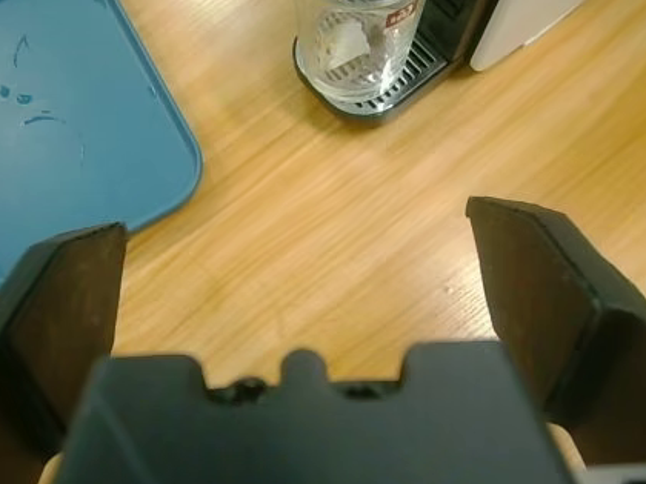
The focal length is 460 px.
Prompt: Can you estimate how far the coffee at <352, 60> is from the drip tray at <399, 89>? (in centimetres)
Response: 5.0 centimetres

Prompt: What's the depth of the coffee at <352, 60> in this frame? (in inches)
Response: 9.9 inches

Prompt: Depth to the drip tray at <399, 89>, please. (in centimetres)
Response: 29.1 centimetres

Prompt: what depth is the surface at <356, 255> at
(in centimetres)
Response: 28.9 centimetres

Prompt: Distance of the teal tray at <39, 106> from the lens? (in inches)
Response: 12.4 inches

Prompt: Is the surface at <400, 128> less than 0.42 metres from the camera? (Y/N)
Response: Y

